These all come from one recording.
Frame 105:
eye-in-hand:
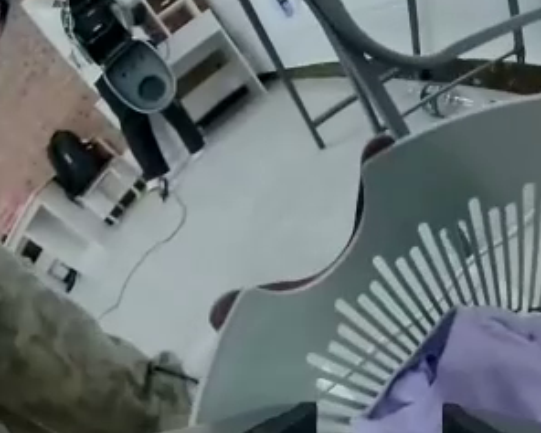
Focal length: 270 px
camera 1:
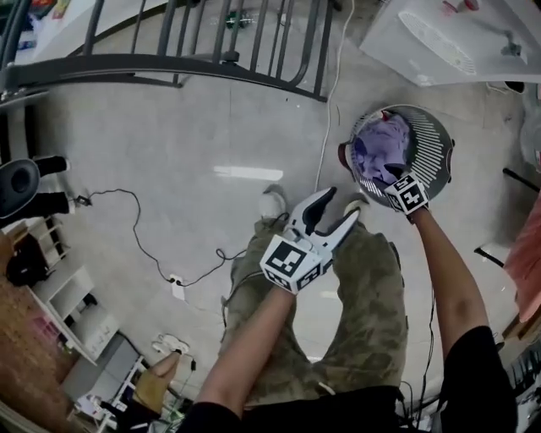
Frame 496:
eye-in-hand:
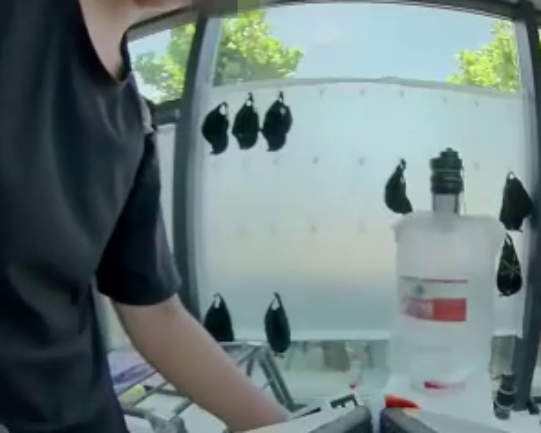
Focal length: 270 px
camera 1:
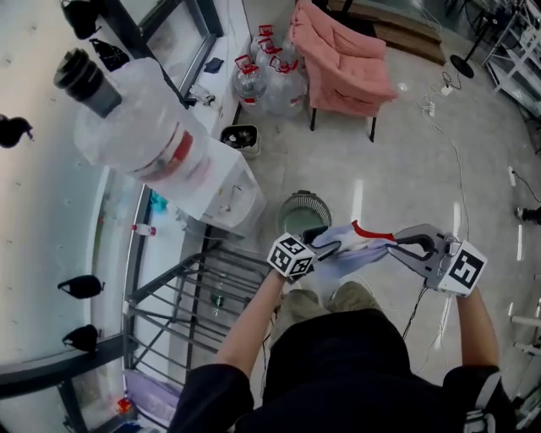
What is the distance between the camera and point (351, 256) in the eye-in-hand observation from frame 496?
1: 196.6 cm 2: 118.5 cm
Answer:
2: 118.5 cm
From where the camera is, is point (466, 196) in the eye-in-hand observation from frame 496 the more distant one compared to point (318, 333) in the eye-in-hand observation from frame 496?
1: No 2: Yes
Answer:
1: No
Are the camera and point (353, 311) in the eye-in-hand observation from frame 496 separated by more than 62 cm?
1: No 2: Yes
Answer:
2: Yes
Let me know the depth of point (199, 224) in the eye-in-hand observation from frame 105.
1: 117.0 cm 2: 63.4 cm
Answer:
1: 117.0 cm
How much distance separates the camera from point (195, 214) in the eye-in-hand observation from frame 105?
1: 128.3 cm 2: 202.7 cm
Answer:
1: 128.3 cm
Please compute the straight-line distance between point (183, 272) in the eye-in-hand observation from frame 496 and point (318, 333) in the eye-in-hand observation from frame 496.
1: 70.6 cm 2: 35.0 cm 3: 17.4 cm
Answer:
1: 70.6 cm
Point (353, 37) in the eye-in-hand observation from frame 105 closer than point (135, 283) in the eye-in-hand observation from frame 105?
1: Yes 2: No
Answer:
1: Yes
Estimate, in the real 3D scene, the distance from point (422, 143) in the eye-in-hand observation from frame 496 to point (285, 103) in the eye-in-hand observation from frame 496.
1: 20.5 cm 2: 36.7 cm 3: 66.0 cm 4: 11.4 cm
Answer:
3: 66.0 cm
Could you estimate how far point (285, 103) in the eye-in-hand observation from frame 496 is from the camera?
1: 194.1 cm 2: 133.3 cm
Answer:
2: 133.3 cm
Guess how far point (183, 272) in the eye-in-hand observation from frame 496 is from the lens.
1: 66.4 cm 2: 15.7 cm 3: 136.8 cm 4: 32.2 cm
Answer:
3: 136.8 cm
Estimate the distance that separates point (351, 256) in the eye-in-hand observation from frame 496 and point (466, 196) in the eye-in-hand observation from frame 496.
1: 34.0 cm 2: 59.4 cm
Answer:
2: 59.4 cm
